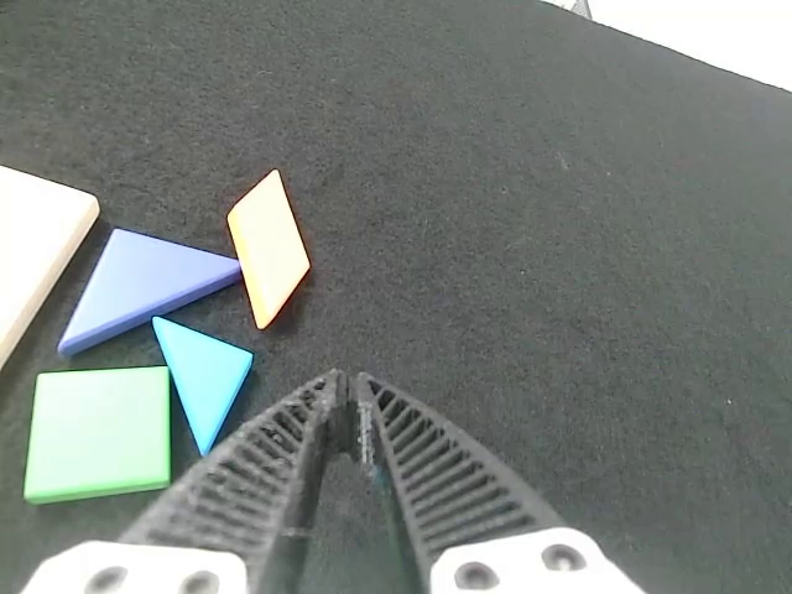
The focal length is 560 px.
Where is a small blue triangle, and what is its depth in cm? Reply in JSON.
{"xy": [202, 376], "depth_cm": 17.7}
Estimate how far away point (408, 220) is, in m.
0.239
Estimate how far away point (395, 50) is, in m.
0.293
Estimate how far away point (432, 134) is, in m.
0.270
